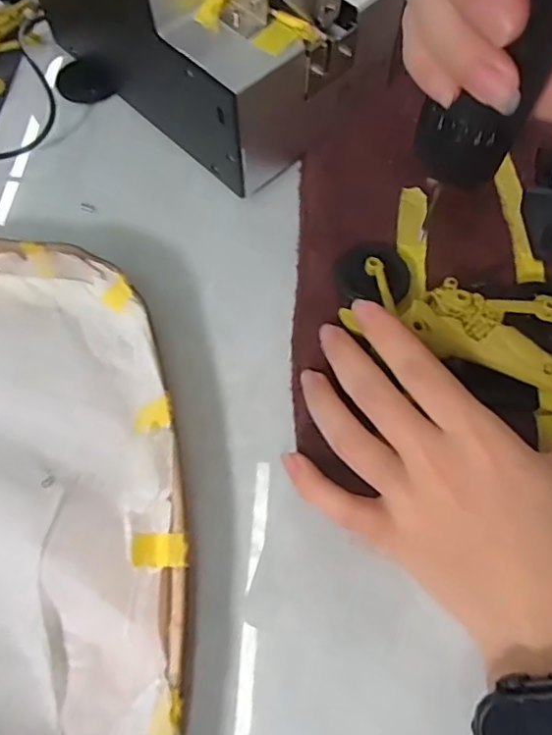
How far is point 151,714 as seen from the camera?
0.764 feet

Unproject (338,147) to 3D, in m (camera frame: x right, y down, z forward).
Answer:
(0.036, -0.129, 0.319)

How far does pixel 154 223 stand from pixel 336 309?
11.5cm

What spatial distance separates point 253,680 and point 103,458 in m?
0.106

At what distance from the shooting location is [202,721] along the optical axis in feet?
0.792

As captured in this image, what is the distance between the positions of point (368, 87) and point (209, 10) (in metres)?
0.098

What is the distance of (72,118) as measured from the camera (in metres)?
0.339

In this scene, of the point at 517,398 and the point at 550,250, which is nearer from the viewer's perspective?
the point at 550,250

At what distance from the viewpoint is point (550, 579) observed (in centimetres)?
21.4

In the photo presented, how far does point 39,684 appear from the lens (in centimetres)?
24.3

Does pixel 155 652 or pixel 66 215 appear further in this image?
pixel 66 215

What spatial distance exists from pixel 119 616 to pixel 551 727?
0.506 feet

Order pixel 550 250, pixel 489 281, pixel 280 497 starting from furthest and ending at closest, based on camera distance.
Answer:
pixel 489 281 > pixel 280 497 > pixel 550 250

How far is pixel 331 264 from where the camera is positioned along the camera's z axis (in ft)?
0.946

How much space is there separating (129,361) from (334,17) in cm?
19.8

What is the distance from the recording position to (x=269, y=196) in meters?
0.314

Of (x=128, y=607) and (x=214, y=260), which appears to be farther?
(x=214, y=260)

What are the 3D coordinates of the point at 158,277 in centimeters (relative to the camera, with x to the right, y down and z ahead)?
(-6.2, -4.9, 30.1)

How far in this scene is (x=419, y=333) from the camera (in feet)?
0.854

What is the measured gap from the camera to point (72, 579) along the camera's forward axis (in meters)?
0.249

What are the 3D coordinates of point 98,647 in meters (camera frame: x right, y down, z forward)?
(-0.068, 0.105, 0.244)

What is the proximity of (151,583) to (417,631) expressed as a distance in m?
0.107

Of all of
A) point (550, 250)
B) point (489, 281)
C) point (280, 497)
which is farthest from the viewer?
point (489, 281)
